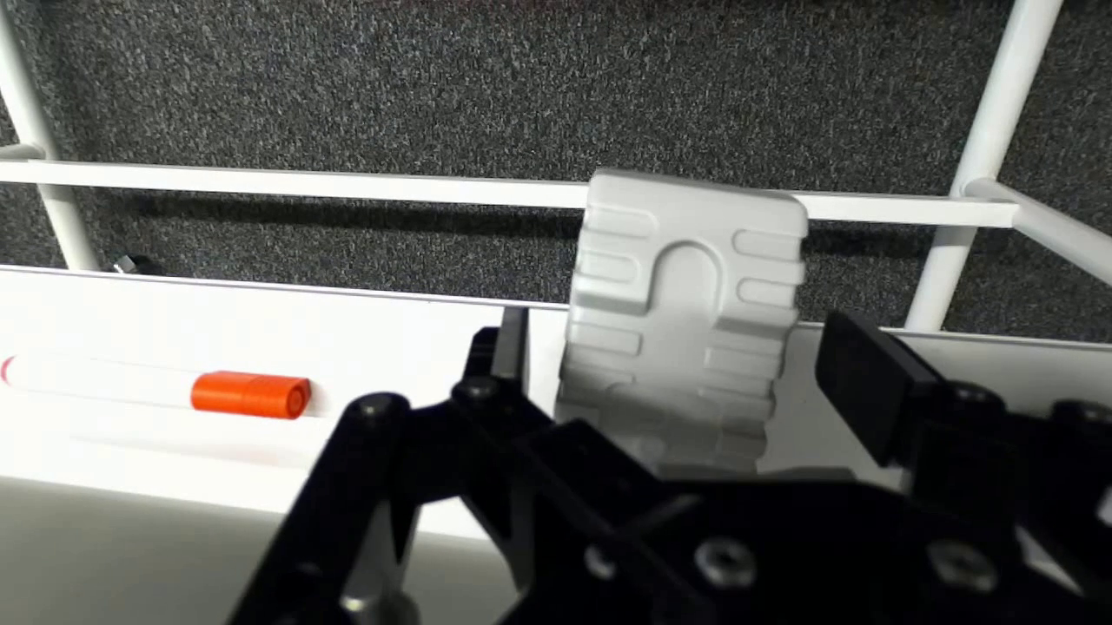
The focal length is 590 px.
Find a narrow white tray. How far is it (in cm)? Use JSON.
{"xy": [418, 339], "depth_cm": 23.7}
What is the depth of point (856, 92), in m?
0.756
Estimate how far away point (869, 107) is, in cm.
76.1
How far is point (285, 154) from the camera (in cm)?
92.1
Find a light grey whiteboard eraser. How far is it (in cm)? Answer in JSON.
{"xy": [687, 287], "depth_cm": 15.0}
